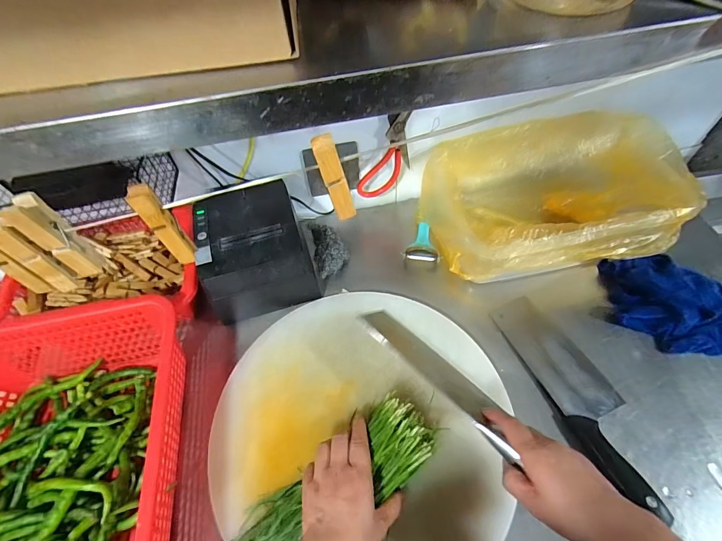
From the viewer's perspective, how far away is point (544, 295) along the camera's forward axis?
54.4 centimetres

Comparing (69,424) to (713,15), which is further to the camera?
(69,424)

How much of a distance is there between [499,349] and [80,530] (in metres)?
0.530

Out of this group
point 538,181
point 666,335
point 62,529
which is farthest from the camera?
point 538,181

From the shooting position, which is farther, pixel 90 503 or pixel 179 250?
pixel 90 503

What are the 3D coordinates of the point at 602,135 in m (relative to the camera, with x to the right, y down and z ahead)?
(0.385, -0.216, 0.571)

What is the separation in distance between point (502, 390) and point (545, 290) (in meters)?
0.185

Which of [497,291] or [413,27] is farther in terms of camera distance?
[497,291]

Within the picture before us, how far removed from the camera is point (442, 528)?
0.377 metres

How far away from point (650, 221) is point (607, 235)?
0.059 meters

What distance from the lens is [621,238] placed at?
1.636 feet

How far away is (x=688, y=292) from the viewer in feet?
1.593

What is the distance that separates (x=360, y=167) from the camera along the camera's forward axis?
59.4 cm

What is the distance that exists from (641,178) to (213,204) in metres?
0.657

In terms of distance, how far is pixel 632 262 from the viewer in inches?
21.12

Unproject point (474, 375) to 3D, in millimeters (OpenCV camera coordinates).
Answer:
(147, 136, 465)

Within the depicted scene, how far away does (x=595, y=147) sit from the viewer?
575mm

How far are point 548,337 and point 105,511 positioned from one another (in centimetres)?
57.2

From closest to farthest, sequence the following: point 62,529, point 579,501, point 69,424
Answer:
1. point 579,501
2. point 62,529
3. point 69,424

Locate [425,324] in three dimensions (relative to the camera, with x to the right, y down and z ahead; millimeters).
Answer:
(92, 77, 512)

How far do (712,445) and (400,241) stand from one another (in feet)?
1.733

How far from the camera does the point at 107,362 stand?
1.661 feet

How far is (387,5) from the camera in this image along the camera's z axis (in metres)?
0.239
